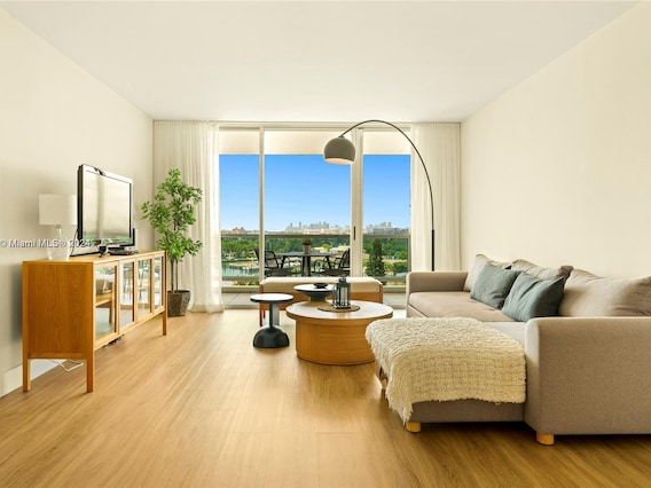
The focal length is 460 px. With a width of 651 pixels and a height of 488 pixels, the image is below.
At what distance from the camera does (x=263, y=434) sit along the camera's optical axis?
2397mm

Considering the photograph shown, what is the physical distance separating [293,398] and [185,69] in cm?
308

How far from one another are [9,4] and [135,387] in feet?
8.81

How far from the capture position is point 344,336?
3641 millimetres

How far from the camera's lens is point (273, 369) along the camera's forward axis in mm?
3549

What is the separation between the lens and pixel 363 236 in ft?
21.5

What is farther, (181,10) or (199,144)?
(199,144)

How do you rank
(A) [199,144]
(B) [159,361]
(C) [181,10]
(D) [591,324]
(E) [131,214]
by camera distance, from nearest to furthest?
(D) [591,324] → (C) [181,10] → (B) [159,361] → (E) [131,214] → (A) [199,144]

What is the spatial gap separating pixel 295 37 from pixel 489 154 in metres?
2.97

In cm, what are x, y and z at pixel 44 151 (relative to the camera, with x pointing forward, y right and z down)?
(349, -218, -71)

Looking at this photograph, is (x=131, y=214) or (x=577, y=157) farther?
(x=131, y=214)

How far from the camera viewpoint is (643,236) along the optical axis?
10.1 ft

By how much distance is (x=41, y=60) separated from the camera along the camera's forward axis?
11.4ft

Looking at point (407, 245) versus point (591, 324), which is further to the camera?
point (407, 245)

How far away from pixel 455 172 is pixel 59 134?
4806 millimetres

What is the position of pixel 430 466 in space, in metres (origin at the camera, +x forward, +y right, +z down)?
(2.09, 0.47, 1.01)

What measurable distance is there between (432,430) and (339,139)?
2878 mm

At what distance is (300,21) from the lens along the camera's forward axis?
328 cm

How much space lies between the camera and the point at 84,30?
3.38 metres

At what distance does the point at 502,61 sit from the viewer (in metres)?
4.10

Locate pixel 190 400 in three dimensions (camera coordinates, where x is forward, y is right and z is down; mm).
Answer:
(2889, -856, 994)

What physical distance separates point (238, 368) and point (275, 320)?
39.8 inches

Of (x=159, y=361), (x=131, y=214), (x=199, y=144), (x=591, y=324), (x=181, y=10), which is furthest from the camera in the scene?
(x=199, y=144)
